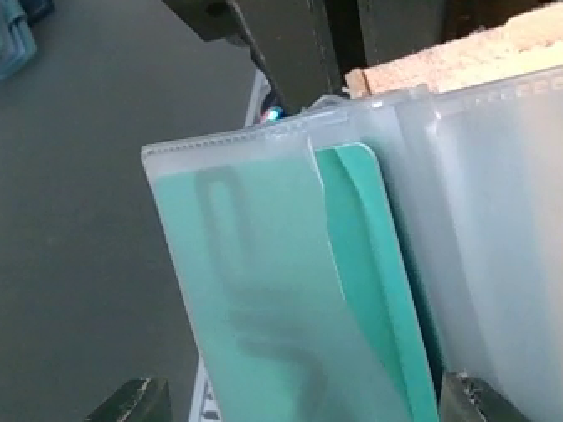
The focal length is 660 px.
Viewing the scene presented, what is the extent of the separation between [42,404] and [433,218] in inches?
16.55

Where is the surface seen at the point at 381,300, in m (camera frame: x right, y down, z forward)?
(0.015, 0.013, 0.099)

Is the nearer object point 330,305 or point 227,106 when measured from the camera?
point 330,305

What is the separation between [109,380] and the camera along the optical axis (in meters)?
0.433

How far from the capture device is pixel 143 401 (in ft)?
0.288

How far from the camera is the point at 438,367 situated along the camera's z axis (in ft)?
0.325

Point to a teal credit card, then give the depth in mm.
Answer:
(307,370), 111 mm

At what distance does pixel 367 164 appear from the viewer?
92 mm

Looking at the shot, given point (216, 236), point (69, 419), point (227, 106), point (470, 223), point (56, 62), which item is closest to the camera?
point (470, 223)

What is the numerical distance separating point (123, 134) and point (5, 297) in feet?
0.502

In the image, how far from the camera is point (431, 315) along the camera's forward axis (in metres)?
0.097

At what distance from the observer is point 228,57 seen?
20.30 inches

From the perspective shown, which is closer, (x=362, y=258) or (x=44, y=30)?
(x=362, y=258)

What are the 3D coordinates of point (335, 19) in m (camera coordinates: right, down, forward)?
(0.011, -0.037, 0.125)

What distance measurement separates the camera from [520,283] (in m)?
0.086

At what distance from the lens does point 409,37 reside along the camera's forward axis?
4.59 inches

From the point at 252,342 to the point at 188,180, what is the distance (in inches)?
1.21
